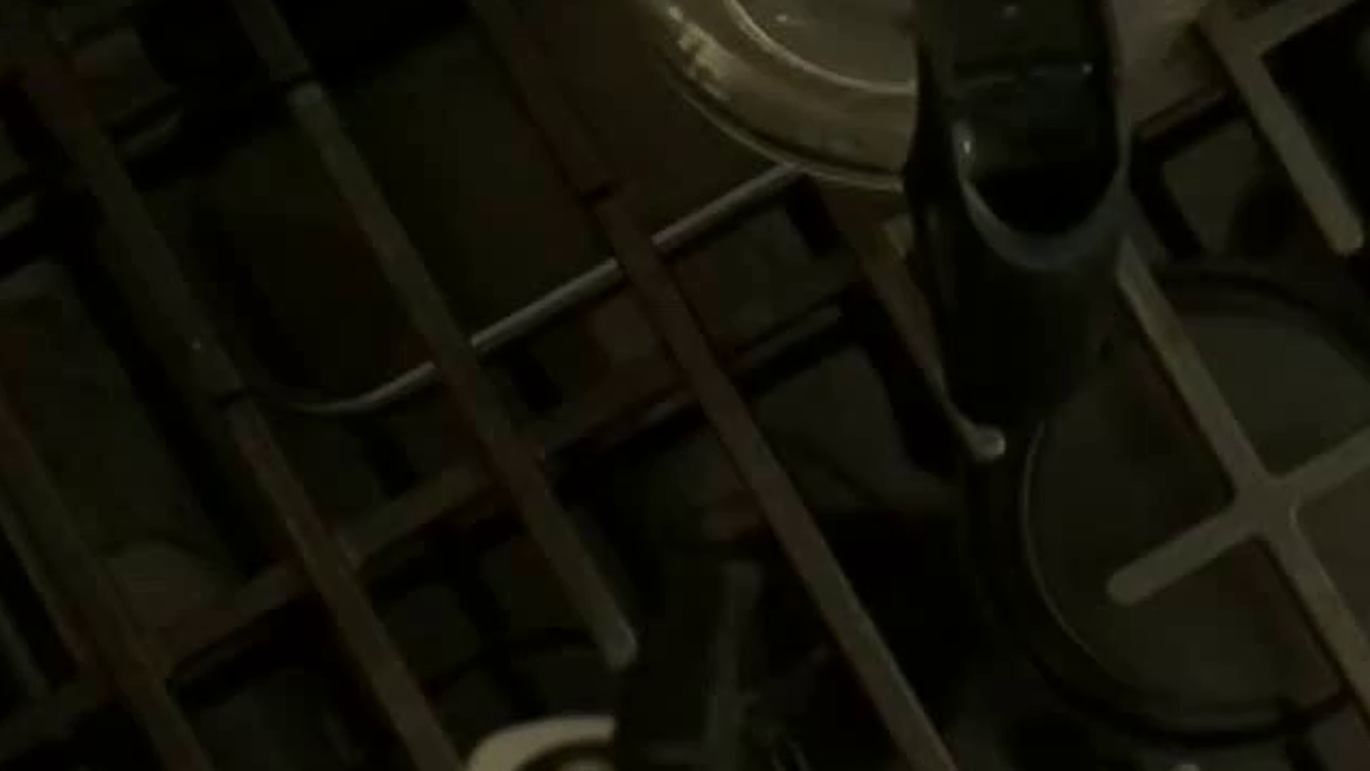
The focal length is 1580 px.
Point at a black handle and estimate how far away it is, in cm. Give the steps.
Location: (1013, 179)
Endpoints: (920, 105), (1121, 111)
Apparent span = √((1121 − 920)² + (111 − 105)²) = 201 px
Physical span ≈ 3.4 cm
Distance = focal length × physical span / apparent span = 1580 × 3.4 / 201 = 26.7 cm
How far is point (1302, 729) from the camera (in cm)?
40.9
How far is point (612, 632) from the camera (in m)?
0.38
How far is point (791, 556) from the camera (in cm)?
38.5
